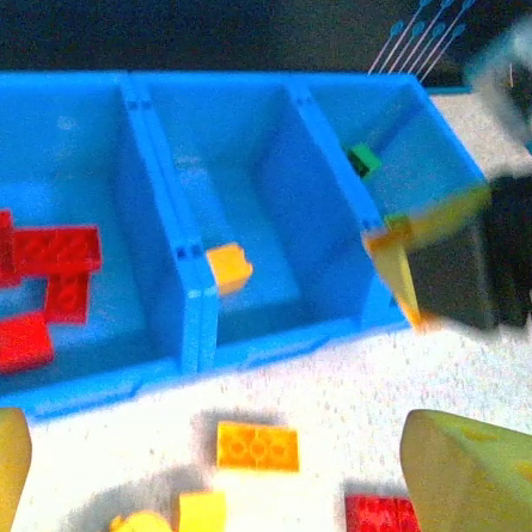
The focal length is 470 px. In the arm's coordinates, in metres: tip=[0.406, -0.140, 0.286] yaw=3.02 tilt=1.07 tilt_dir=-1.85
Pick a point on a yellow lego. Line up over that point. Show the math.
Yellow lego: at (230, 267)
Where the gripper would land: (103, 522)
Error right in the image ≈ 0.079 m
Error up in the image ≈ 0.194 m
Image right, in the arm's axes = (cos(yaw), sin(yaw)) = (cos(3.02), sin(3.02)) = (-0.993, 0.121)
Image up, in the arm's axes = (-sin(yaw), cos(yaw)) = (-0.121, -0.993)
Move = error right × image right + error up × image up = 0.079 × (-0.993, 0.121) + 0.194 × (-0.121, -0.993) = (-0.102, -0.183) m
Target = tip + move = (0.406, -0.140) + (-0.102, -0.183) = (0.304, -0.323) m
Distance to move = √((-0.102)² + (-0.183)²) = 0.210 m
Already lined up (within 0.02 m)? 0.210 ≥ 0.02, so no
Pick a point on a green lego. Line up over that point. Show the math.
Green lego: at (365, 159)
Where the gripper would land: (103, 522)
Error right in the image ≈ 0.214 m
Error up in the image ≈ 0.325 m
Image right, in the arm's axes = (cos(yaw), sin(yaw)) = (cos(3.02), sin(3.02)) = (-0.993, 0.121)
Image up, in the arm's axes = (-sin(yaw), cos(yaw)) = (-0.121, -0.993)
Move = error right × image right + error up × image up = 0.214 × (-0.993, 0.121) + 0.325 × (-0.121, -0.993) = (-0.252, -0.297) m
Target = tip + move = (0.406, -0.140) + (-0.252, -0.297) = (0.154, -0.437) m
Distance to move = √((-0.252)² + (-0.297)²) = 0.390 m
Already lined up (within 0.02 m)? 0.390 ≥ 0.02, so no
